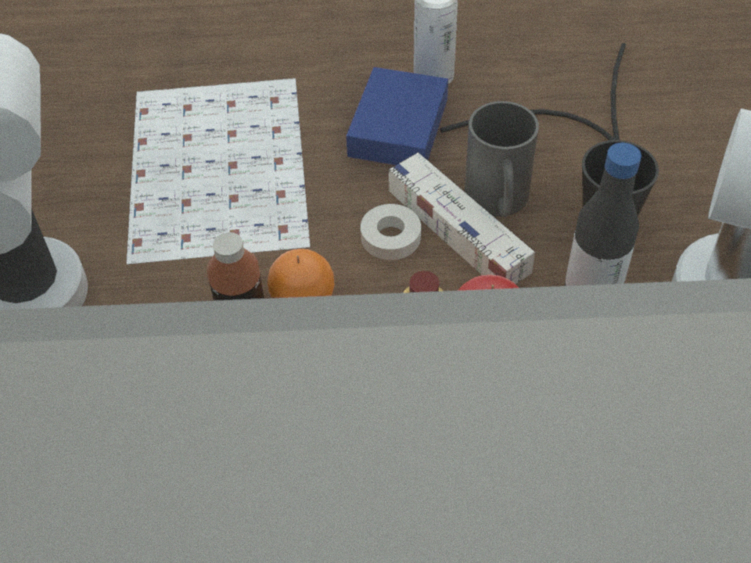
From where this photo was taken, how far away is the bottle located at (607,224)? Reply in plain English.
The camera is 98.7 cm from the bottle located at (607,224).
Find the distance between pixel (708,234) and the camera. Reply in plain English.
Pixel (708,234) sits about 118.5 cm away.
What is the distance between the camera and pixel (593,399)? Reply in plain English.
Roughly 55.1 cm.
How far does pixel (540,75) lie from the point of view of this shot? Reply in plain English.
About 136.3 cm from the camera.
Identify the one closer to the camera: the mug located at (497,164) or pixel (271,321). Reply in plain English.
Looks like pixel (271,321).
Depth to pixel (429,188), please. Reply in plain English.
It's roughly 118.6 cm from the lens.
